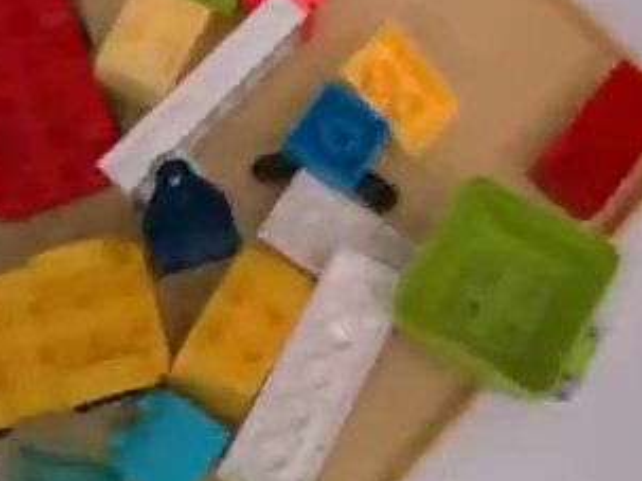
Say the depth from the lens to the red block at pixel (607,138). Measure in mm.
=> It's about 347 mm away.
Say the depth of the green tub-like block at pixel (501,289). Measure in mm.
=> It's about 317 mm away.
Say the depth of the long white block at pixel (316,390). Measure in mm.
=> It's about 306 mm away.
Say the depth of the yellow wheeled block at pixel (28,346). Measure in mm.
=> It's about 289 mm away.
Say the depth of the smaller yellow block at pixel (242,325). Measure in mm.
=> It's about 306 mm away.
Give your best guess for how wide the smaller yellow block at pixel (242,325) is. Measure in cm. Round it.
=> 3 cm wide.
